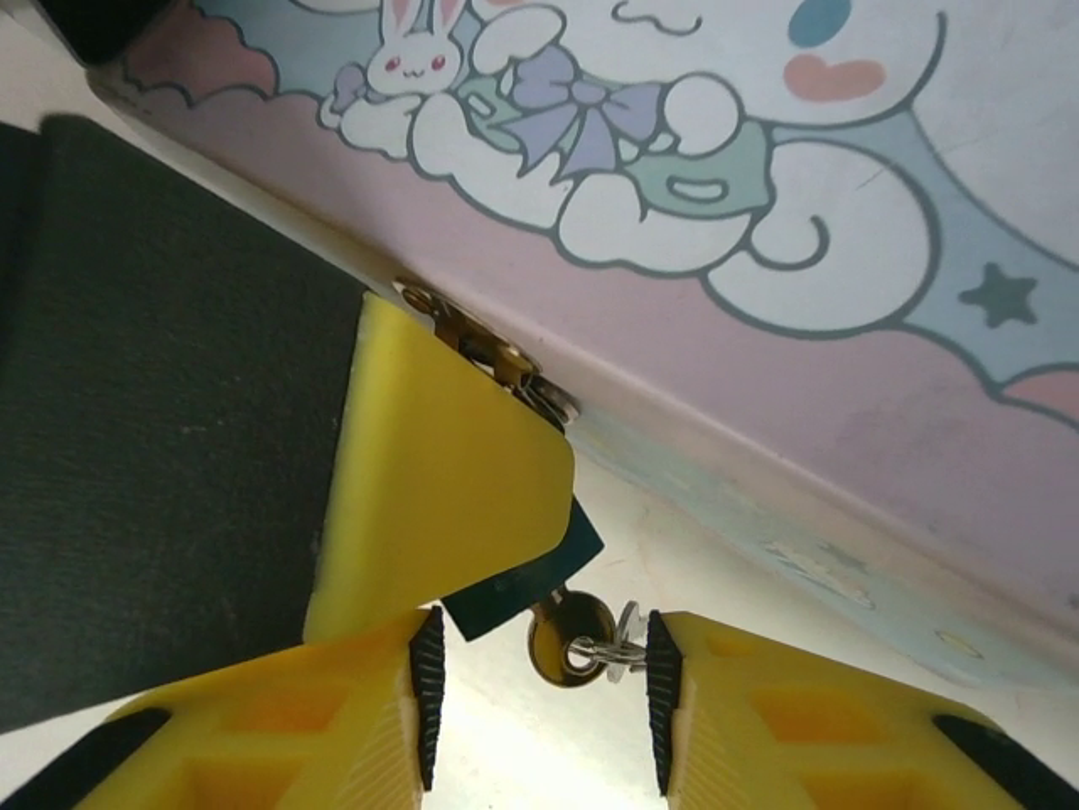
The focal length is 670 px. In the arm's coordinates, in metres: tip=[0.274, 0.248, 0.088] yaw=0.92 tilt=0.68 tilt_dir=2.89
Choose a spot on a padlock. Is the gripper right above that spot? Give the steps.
Padlock: pixel (525, 583)
Going straight down, the gripper lands at: (633, 583)
Gap right in the picture ≈ -0.002 m
Gap up in the picture ≈ 0.008 m
Picture right, in the arm's axes = (cos(yaw), sin(yaw)) = (cos(0.92), sin(0.92)) = (0.606, 0.796)
Picture up, in the arm's axes = (-sin(yaw), cos(yaw)) = (-0.796, 0.606)
Move = gap right · picture right + gap up · picture up = -0.002 · (0.606, 0.796) + 0.008 · (-0.796, 0.606) = (-0.008, 0.003) m
Target = tip + move = (0.274, 0.248) + (-0.008, 0.003) = (0.266, 0.251) m
Length of the move = √((-0.008)² + 0.003²) = 0.009 m
Lined up (within 0.02 m)? 0.009 < 0.02, so yes
